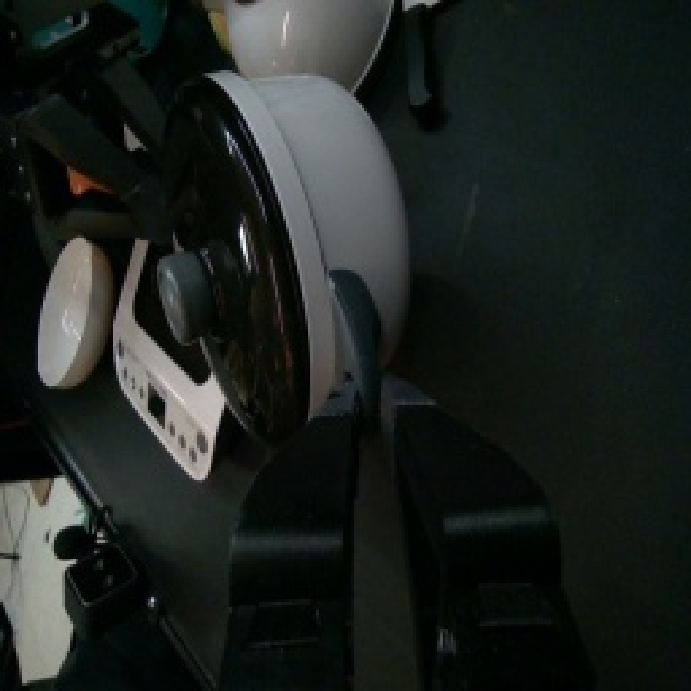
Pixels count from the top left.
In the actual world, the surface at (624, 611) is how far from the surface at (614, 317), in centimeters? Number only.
9.6
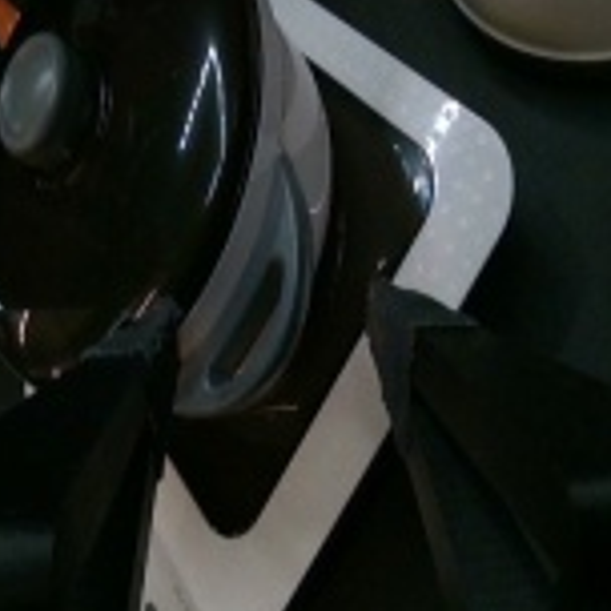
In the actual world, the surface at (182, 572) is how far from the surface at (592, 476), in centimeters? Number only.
17.3
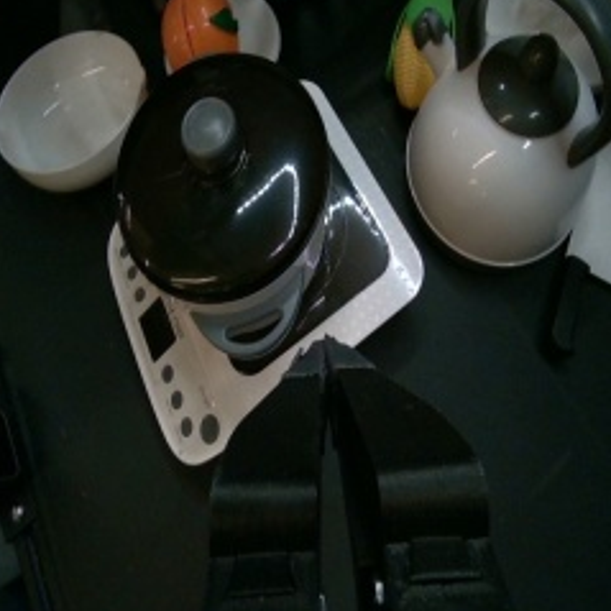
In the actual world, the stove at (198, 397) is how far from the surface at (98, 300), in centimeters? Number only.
12.1
